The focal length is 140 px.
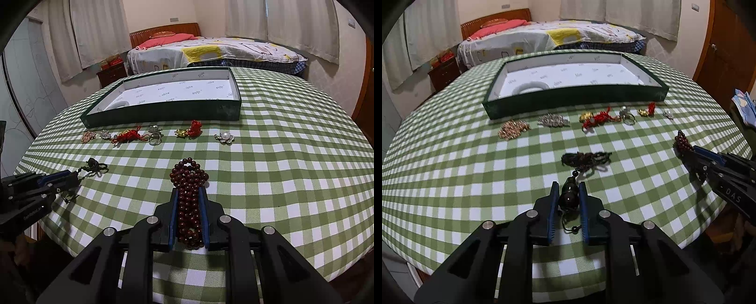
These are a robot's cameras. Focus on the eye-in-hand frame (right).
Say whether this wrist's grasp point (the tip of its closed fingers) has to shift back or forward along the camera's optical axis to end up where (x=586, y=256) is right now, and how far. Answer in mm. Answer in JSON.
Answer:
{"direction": "back", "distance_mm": 34}

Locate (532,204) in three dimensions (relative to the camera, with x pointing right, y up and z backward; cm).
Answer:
(-3.4, -5.0, -12.6)

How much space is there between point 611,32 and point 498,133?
4.156 feet

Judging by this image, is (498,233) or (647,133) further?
(647,133)

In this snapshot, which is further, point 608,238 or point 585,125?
point 585,125

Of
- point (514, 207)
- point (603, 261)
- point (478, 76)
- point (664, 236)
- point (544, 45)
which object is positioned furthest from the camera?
point (544, 45)

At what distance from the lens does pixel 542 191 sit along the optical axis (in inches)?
5.31

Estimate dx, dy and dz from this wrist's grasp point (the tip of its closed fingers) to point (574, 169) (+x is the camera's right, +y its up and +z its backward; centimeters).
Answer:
(0.6, 1.6, -1.9)

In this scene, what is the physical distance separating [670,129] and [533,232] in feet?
0.76

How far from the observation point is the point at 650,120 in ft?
0.65

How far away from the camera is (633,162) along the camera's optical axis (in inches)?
6.05

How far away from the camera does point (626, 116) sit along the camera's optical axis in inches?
7.90

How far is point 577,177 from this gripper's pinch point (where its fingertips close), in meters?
0.02

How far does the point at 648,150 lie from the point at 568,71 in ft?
0.83

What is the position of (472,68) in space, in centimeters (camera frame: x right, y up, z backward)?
(-43.7, 37.3, -46.3)

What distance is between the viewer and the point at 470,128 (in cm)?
19.2

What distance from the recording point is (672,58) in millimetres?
1084

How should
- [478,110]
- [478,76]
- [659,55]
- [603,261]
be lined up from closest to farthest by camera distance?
[603,261] < [478,110] < [478,76] < [659,55]

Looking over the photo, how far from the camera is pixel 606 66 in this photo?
331 mm

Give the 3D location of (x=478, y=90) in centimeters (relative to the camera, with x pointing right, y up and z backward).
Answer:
(-21.6, 14.5, -27.3)

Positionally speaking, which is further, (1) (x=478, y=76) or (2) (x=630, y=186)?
(1) (x=478, y=76)

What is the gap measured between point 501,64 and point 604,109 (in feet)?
1.54

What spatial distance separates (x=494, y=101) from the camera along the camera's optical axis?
17.4cm

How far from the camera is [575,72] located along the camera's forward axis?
295mm

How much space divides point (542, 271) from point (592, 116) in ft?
0.61

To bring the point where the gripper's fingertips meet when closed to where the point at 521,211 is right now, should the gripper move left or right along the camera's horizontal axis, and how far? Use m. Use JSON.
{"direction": "left", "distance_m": 0.044}

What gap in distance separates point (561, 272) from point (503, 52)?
3.440ft
